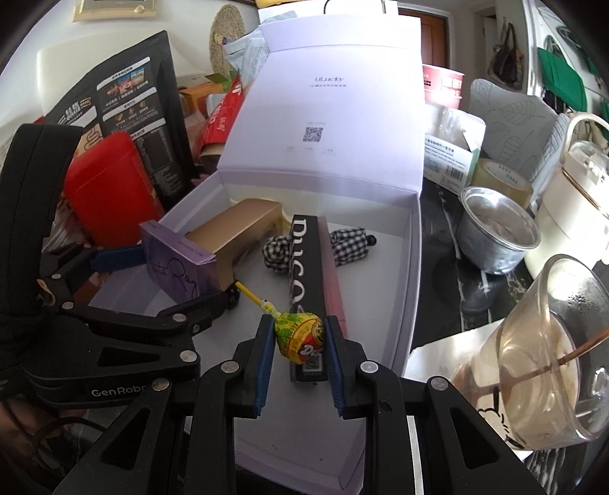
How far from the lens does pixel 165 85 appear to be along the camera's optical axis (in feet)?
0.658

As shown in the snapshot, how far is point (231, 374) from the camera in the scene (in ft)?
0.232

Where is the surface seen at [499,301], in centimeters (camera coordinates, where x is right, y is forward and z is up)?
(18.6, 15.7, -3.9)

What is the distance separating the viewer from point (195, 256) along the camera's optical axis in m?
0.129

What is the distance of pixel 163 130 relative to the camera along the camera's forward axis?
235 millimetres

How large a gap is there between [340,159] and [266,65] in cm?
21.1

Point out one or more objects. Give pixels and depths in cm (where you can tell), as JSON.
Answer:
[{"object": "long black box", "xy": [304, 259], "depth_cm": 15.5}, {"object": "tape roll", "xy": [498, 174]}, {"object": "clear glass cup", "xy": [552, 353]}, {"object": "gold box", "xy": [235, 228], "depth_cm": 17.6}, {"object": "open white gift box", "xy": [413, 267]}, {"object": "black printed bag", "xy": [133, 99], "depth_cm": 19.3}]

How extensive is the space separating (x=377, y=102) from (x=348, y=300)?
0.201m

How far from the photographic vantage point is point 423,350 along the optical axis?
13.7cm

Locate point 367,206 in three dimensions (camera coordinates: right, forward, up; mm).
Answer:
(65, 211, 51)

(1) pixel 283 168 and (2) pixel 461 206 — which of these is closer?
(1) pixel 283 168

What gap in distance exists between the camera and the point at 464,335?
5.52 inches

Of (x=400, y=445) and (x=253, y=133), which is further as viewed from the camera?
(x=253, y=133)

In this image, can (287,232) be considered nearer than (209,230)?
No

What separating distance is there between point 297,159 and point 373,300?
0.495 ft

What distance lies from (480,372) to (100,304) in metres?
0.264

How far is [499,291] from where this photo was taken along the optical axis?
163 millimetres

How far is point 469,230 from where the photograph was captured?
17.1 cm
